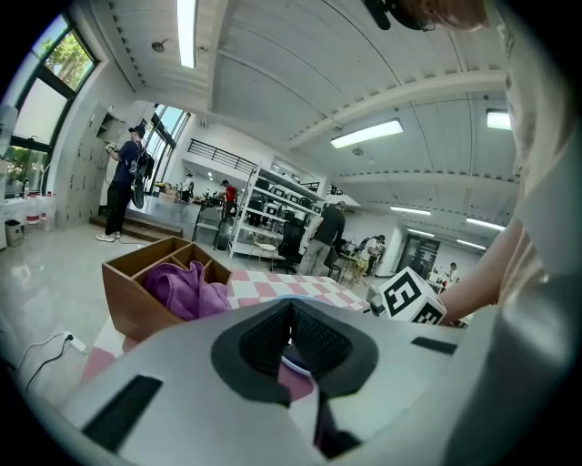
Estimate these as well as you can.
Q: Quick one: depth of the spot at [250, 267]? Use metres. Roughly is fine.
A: 2.44 m.
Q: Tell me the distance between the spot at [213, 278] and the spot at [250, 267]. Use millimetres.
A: 2286 mm.
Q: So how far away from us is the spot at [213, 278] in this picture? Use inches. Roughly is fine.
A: 12 in.
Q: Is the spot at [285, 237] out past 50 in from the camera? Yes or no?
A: Yes.
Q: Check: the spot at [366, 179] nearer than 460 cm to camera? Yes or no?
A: Yes.
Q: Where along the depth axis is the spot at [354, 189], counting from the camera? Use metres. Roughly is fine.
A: 4.36 m.
